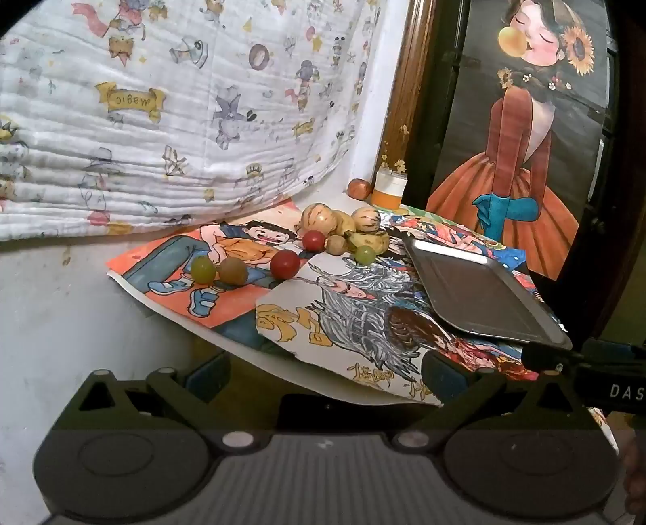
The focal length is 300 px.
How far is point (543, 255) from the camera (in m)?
0.889
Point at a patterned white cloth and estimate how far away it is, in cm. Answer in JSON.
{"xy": [182, 101], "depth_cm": 22.0}
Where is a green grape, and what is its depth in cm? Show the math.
Position in the image: (203, 269)
Opposite edges: (201, 285), (205, 255)
Span in the image = sqrt((205 - 201)**2 + (285 - 255)**2) = 30 px
Real span ~ 2.7 cm
Distance from the camera = focal length * real span / span in the image = 300 * 2.7 / 30 = 27.0 cm
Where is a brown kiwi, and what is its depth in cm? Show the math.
Position in the image: (233, 271)
Opposite edges: (218, 271), (248, 271)
Span in the image = 248 - 218 = 30 px
Real span ~ 2.8 cm
Distance from the camera = focal length * real span / span in the image = 300 * 2.8 / 30 = 28.0 cm
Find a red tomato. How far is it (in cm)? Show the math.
Position in the image: (285, 263)
Opposite edges: (273, 276), (296, 253)
Span in the image = sqrt((296 - 273)**2 + (276 - 253)**2) = 33 px
Real span ~ 3.3 cm
Distance from the camera = focal length * real span / span in the image = 300 * 3.3 / 33 = 30.0 cm
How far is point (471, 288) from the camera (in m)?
0.397
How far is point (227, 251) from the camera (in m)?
0.325
